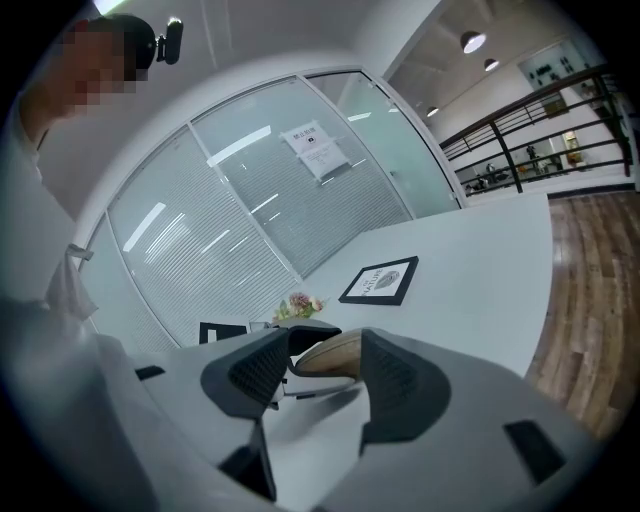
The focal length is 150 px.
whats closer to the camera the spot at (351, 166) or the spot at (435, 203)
the spot at (351, 166)

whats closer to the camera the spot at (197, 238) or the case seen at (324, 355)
the case seen at (324, 355)

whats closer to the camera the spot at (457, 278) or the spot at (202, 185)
the spot at (457, 278)

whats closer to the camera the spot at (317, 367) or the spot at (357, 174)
the spot at (317, 367)

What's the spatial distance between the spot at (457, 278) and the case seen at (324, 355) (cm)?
about 26.3 centimetres

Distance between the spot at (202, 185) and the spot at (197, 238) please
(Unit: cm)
about 37.3 centimetres

